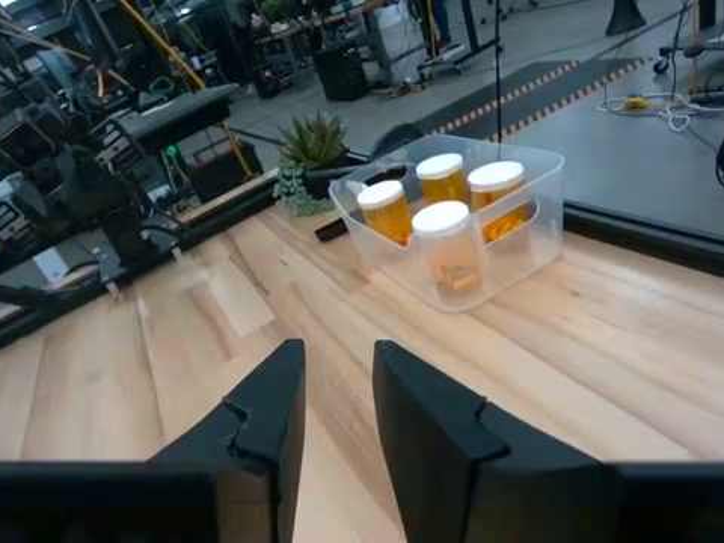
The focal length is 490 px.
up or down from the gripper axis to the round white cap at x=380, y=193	Down.
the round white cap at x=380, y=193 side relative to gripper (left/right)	Right.
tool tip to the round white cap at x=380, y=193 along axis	373 millimetres.
